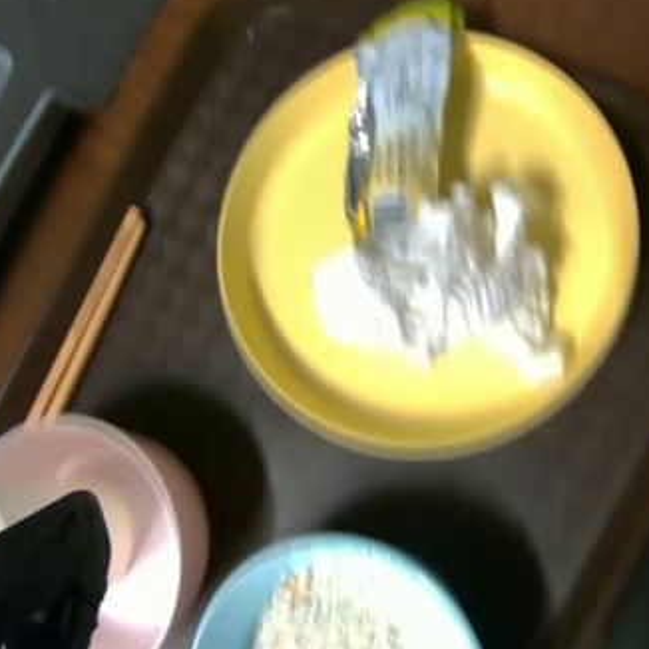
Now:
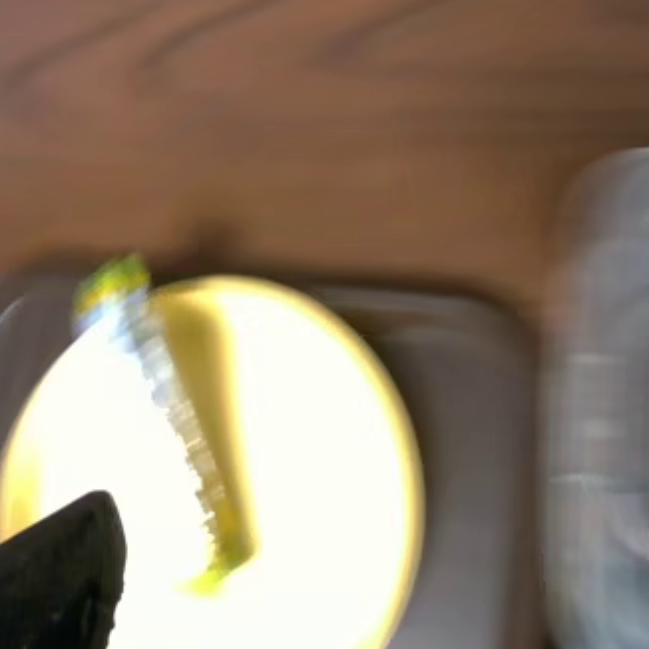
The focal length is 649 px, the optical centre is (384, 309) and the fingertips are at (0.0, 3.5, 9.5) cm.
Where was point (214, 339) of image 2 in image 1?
[480, 92]
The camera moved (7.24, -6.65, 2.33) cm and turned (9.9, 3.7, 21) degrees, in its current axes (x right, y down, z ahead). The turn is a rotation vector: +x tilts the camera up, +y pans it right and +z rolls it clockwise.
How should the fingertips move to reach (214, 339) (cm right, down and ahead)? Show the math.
Match in image 1: (480, 92)
Lens distortion: small
Corrected for the turn = (480, 92) rotated by (-9.9, -3.7, -21) degrees = (375, 198)
Shift in x = 375 − 214 = 161 px
Pixels from centre = 375 − 384 = -9 px
Depth = (focal length × move right − pixels from centre × move ahead) / shift = (649 × 7.24 − (-9) × 2.33) / 161 = (4698.76 − (-20.97)) / 161 = 4719.73 / 161 = 29.3 cm
Right of the camera = (x − centre x) × depth / focal length = (214 − 384) × 29.3 / 649 = -7.7 cm
Down from the camera = (y − centre y) × depth / focal length = (339 − 309) × 29.3 / 649 = 1.4 cm
From the fingertips = (right, down, depth) − fingertips = (-7.7, 1.4, 29.3) − (0.0, 3.5, 9.5) = (-7.7, -2.1, 19.8) cm
Is that point where the fingertips would close? no
